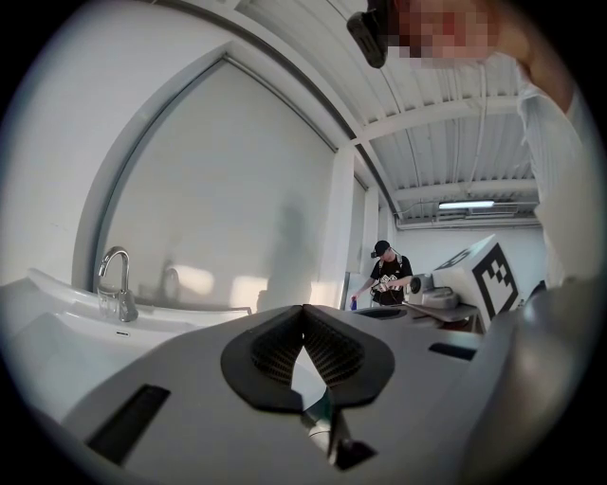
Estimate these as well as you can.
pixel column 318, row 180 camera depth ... 1.23 m.
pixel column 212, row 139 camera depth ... 0.59 m.
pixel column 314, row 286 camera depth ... 1.17 m.
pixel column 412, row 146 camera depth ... 1.36 m.
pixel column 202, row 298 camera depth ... 0.58 m.
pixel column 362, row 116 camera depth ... 1.20 m.
